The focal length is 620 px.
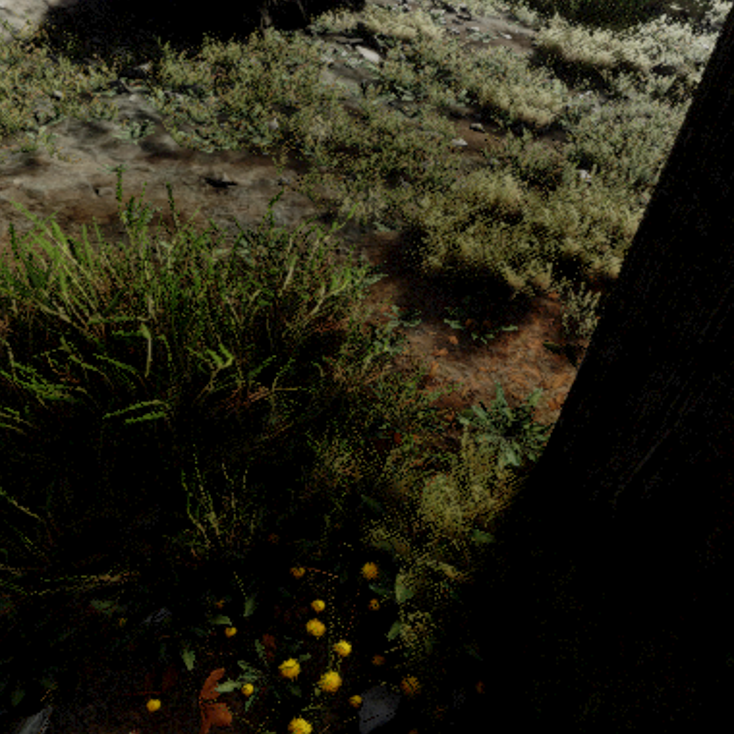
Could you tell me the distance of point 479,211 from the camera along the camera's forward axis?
3.26 meters

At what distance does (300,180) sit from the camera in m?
3.51

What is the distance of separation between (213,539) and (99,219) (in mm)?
1873

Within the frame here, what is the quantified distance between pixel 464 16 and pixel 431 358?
196 inches

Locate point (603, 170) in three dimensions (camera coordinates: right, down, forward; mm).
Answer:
(1524, -1264, 3672)

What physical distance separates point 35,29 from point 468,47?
10.8ft

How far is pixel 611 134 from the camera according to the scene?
13.4 feet

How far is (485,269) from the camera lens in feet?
9.30

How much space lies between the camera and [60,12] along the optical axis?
15.5ft

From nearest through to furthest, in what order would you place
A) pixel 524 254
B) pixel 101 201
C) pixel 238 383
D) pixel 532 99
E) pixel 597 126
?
pixel 238 383, pixel 524 254, pixel 101 201, pixel 597 126, pixel 532 99

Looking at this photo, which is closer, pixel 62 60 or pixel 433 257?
pixel 433 257

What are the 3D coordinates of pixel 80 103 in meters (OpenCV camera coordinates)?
(-1.73, -1.65, 3.97)

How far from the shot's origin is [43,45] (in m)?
4.18

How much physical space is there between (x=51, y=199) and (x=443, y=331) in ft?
6.69

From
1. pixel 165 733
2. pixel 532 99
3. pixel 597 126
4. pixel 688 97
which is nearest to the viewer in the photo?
pixel 165 733

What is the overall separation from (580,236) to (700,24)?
247 inches

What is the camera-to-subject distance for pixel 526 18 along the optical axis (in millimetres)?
6096

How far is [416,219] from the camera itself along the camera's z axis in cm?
304

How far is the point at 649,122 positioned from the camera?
14.0ft

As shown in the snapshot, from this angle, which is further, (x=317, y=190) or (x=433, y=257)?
(x=317, y=190)

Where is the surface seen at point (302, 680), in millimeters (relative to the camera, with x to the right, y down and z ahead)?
(-147, 800, 1748)

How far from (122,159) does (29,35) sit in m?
1.82

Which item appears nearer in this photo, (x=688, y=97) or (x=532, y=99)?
(x=532, y=99)
